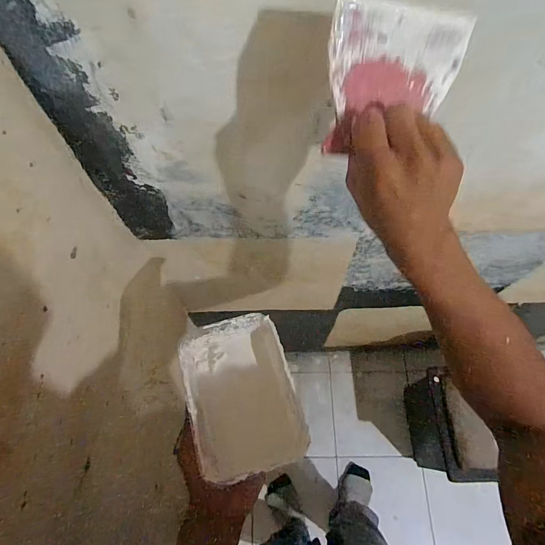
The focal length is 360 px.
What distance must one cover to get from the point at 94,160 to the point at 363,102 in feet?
1.150

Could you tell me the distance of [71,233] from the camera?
0.436 meters

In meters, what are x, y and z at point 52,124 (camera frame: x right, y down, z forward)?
(-0.241, -0.162, 0.396)

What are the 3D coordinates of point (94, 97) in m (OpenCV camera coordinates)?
(-0.187, -0.183, 0.380)

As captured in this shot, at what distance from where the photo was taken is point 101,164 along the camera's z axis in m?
0.473

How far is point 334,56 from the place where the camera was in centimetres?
26.2

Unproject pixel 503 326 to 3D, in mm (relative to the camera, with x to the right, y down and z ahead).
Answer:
(207, 48, 326)

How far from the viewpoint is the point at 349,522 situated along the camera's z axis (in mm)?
761

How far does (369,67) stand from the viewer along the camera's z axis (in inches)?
10.84

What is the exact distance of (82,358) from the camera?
1.468ft

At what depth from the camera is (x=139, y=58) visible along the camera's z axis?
0.343 metres

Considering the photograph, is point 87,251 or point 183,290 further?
point 183,290

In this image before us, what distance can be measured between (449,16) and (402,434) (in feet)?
4.425

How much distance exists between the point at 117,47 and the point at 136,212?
271mm

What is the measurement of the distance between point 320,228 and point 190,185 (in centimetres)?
22.6

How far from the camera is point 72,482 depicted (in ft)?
1.368

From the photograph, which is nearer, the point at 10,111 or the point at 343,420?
the point at 10,111

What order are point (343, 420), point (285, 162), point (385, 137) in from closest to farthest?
point (385, 137) → point (285, 162) → point (343, 420)

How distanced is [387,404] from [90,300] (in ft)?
3.975

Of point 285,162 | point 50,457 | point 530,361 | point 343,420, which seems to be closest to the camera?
point 530,361

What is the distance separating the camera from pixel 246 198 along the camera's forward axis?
54.2 centimetres

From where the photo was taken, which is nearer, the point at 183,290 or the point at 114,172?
the point at 114,172

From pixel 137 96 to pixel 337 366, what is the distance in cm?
121.7
